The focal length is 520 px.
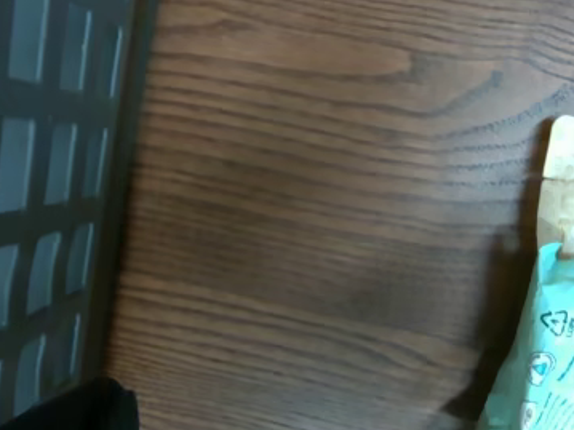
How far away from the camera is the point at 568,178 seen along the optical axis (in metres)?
0.190

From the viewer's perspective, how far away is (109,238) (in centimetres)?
24.2

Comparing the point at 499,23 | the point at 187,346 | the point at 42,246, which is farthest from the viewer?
the point at 187,346

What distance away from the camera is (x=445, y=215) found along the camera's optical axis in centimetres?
22.3

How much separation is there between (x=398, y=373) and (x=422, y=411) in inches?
0.85

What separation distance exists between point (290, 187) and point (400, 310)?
7.5 centimetres

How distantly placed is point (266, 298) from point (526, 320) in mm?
119

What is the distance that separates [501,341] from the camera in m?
0.221

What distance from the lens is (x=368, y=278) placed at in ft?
0.767

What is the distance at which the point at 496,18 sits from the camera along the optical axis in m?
0.210

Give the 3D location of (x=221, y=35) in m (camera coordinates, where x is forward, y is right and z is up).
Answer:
(0.240, -0.028, 0.079)

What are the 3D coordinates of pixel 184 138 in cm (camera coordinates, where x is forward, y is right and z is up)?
(24.9, -4.5, 3.5)

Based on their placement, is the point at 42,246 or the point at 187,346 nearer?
the point at 42,246

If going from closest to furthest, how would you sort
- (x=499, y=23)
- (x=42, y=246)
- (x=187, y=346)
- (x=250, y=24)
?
(x=42, y=246) → (x=499, y=23) → (x=250, y=24) → (x=187, y=346)

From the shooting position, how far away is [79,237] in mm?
206

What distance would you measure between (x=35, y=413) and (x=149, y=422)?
0.649ft

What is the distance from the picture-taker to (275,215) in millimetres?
242

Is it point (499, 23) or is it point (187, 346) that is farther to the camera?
point (187, 346)

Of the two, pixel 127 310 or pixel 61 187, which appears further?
pixel 127 310

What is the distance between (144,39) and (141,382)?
0.527 ft

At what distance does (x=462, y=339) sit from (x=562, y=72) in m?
0.125

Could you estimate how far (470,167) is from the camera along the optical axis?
218 millimetres

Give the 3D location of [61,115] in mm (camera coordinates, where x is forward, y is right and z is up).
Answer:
(177, -69, 31)
